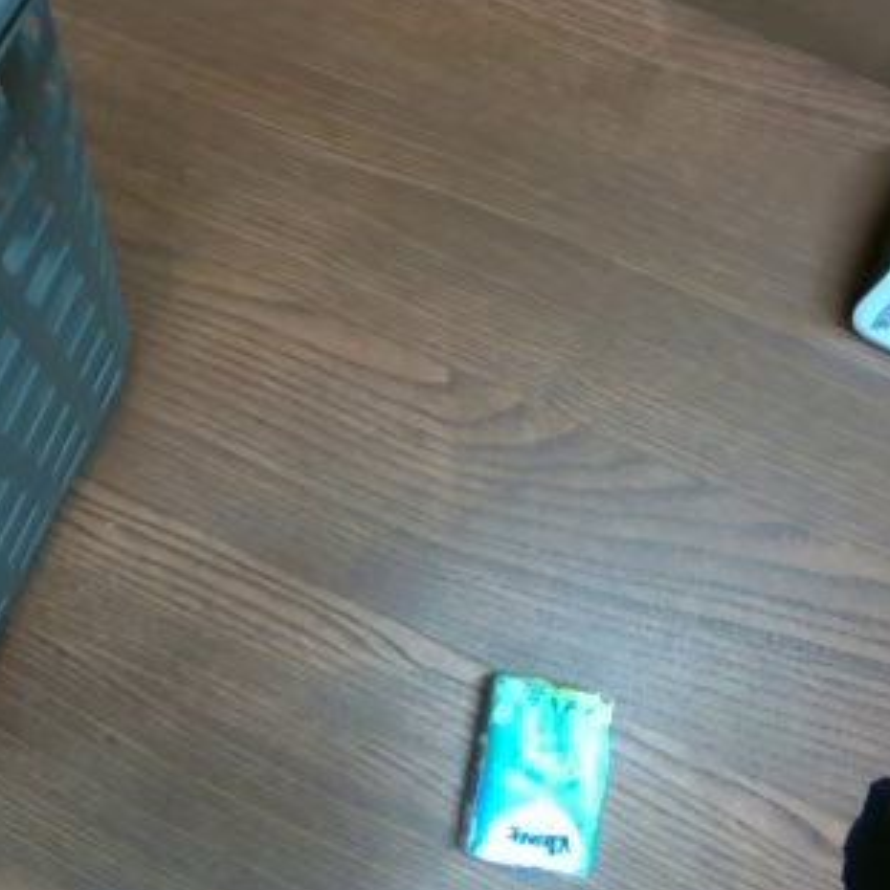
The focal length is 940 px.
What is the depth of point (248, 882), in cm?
39.6
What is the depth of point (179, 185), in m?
0.47
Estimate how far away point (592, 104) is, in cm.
49.4
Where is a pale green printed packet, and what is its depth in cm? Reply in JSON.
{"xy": [546, 745], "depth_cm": 38.7}
